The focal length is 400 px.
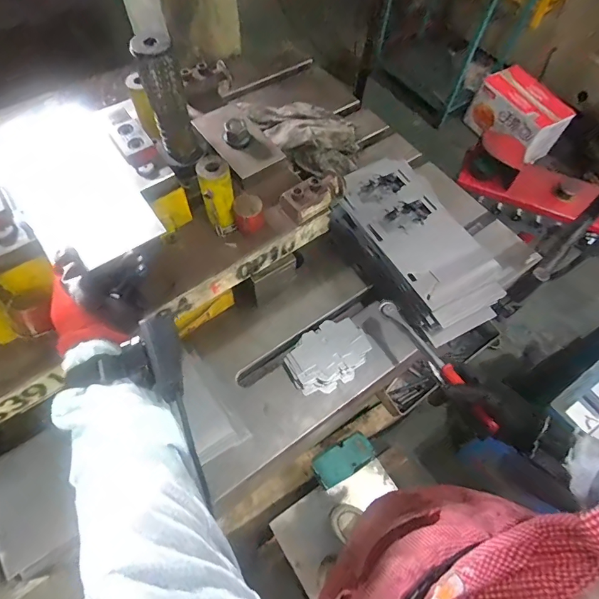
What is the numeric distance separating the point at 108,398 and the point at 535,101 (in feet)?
8.805

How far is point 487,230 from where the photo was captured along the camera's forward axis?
0.735m

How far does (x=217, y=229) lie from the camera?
0.560 metres

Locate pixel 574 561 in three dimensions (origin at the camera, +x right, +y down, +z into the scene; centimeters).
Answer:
(15.3, 14.5, 22.6)

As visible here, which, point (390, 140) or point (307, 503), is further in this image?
point (307, 503)

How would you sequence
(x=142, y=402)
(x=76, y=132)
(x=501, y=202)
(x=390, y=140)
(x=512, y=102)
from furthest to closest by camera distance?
1. (x=512, y=102)
2. (x=501, y=202)
3. (x=390, y=140)
4. (x=76, y=132)
5. (x=142, y=402)

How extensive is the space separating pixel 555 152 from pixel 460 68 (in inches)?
29.30

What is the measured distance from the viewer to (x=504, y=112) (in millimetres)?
2227

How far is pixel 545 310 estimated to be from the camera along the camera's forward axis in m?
1.775

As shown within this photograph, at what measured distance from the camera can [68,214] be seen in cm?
47.1

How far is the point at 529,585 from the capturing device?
0.744 feet

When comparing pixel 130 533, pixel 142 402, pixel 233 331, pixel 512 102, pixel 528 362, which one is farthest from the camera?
pixel 512 102

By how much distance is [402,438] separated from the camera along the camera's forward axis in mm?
1495

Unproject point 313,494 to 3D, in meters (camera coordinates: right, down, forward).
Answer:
(0.046, 0.621, 1.295)

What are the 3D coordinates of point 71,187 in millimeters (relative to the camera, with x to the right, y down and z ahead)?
(-277, -136, 487)

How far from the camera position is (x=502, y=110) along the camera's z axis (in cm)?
232.4

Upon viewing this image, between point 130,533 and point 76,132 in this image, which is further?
point 76,132

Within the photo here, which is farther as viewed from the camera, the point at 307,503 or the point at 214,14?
the point at 307,503

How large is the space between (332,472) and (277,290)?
792mm

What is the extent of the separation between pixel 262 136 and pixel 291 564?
1182 mm

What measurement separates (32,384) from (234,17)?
0.885 meters

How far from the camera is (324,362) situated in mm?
600

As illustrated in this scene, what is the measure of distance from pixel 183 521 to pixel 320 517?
1.135 m
